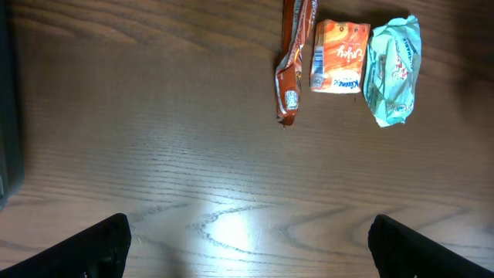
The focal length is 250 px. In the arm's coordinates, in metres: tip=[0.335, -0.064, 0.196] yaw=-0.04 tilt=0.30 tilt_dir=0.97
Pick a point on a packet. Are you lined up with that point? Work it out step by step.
Packet: at (342, 37)
Where the gripper would land: (219, 133)
Gap right in the image ~ 0.124 m
Gap up in the image ~ 0.105 m
Image right, in the arm's axes = (cos(yaw), sin(yaw)) = (cos(-0.04), sin(-0.04)) = (0.999, -0.040)
Image up, in the arm's axes = (-sin(yaw), cos(yaw)) = (0.040, 0.999)
Move = gap right * image right + gap up * image up = 0.124 * (0.999, -0.040) + 0.105 * (0.040, 0.999) = (0.128, 0.100) m
Target = tip + move = (0.335, -0.064) + (0.128, 0.100) = (0.463, 0.036) m
Length of the move = sqrt(0.128**2 + 0.100**2) = 0.162 m
Lined up (within 0.02 m)? 0.162 >= 0.02, so no
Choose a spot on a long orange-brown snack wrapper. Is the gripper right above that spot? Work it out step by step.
Long orange-brown snack wrapper: at (289, 99)
Where the gripper would land: (219, 133)
Gap right in the image ~ 0.067 m
Gap up in the image ~ 0.042 m
Image right, in the arm's axes = (cos(yaw), sin(yaw)) = (cos(-0.04), sin(-0.04)) = (0.999, -0.040)
Image up, in the arm's axes = (-sin(yaw), cos(yaw)) = (0.040, 0.999)
Move = gap right * image right + gap up * image up = 0.067 * (0.999, -0.040) + 0.042 * (0.040, 0.999) = (0.069, 0.039) m
Target = tip + move = (0.335, -0.064) + (0.069, 0.039) = (0.404, -0.025) m
Length of the move = sqrt(0.069**2 + 0.039**2) = 0.079 m
Lined up (within 0.02 m)? 0.079 >= 0.02, so no
